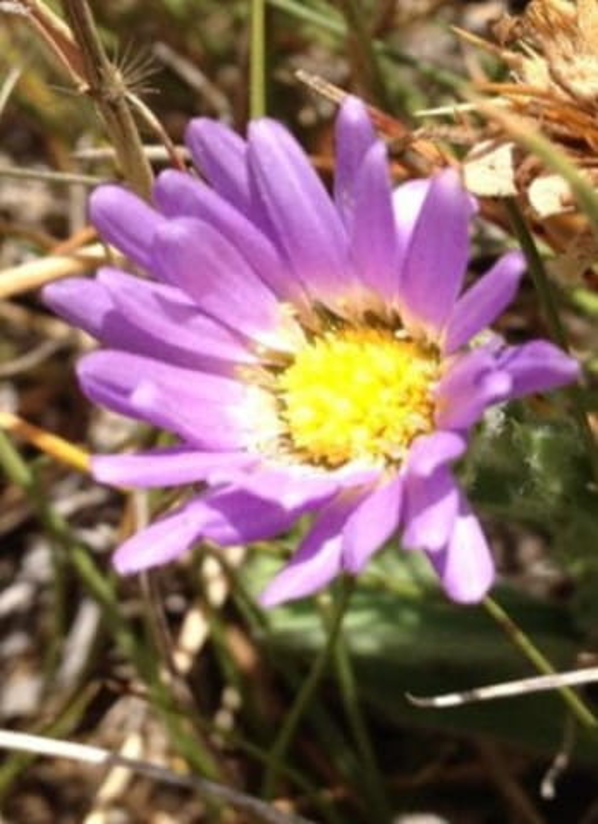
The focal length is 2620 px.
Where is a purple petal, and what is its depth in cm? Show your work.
Position in the image: (298, 210)
Edges: (260, 121), (335, 294)
Size in the image = √((335 - 260)² + (294 - 121)²) = 189 px
True size ≈ 1.2 cm
Depth = focal length × true size / size in the image = 2620 × 1.2 / 189 = 16.6 cm
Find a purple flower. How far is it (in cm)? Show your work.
Position in the image: (303, 356)
Edges: (169, 170), (483, 593)
Size in the image = √((483 - 169)² + (593 - 170)²) = 527 px
True size ≈ 3.3 cm
Depth = focal length × true size / size in the image = 2620 × 3.3 / 527 = 16.4 cm
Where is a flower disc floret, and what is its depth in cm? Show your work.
Position in the image: (358, 397)
Edges: (282, 418), (437, 373)
Size in the image = √((437 - 282)² + (418 - 373)²) = 161 px
True size ≈ 1.1 cm
Depth = focal length × true size / size in the image = 2620 × 1.1 / 161 = 17.9 cm
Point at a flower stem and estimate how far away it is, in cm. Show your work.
Position in the image: (306, 692)
Edges: (263, 797), (351, 586)
Size in the image = √((351 - 263)² + (797 - 586)²) = 229 px
True size ≈ 1.6 cm
Depth = focal length × true size / size in the image = 2620 × 1.6 / 229 = 18.3 cm
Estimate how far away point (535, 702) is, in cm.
20.5
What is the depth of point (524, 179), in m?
0.17
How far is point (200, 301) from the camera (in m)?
0.17
